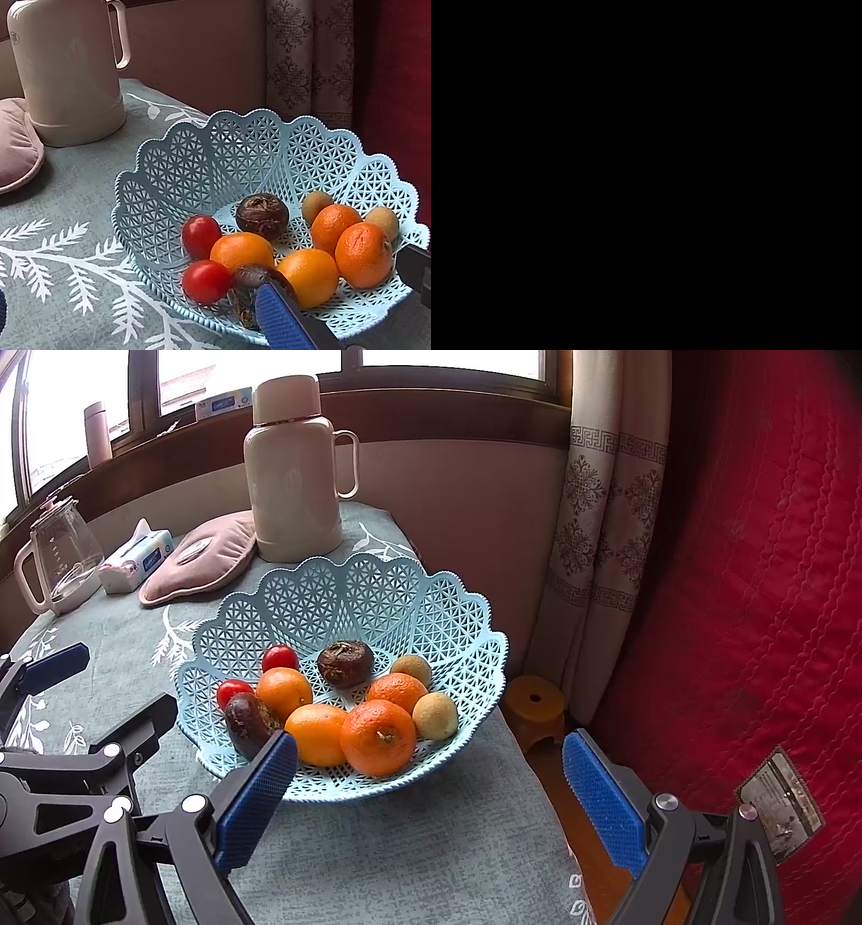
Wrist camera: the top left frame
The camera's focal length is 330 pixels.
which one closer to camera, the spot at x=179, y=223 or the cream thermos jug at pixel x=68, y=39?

The spot at x=179, y=223

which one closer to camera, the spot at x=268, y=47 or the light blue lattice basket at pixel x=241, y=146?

The light blue lattice basket at pixel x=241, y=146

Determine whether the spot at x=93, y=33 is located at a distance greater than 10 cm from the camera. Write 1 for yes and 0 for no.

1

